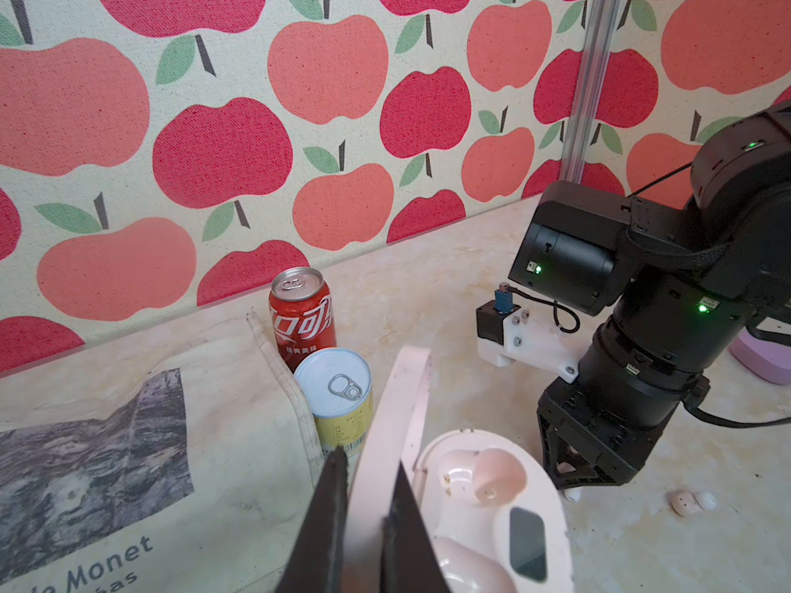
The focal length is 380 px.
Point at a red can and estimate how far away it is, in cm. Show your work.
Position in the image: (299, 298)
Edge pixels: (272, 323), (332, 312)
Size in the image = √((332 - 272)² + (323 - 312)²) = 61 px
Real size ≈ 6.0 cm
Depth = focal length · real size / size in the image = 380 · 6.0 / 61 = 37.4 cm
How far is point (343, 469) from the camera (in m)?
0.085
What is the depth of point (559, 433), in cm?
25.5
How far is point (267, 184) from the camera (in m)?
0.574
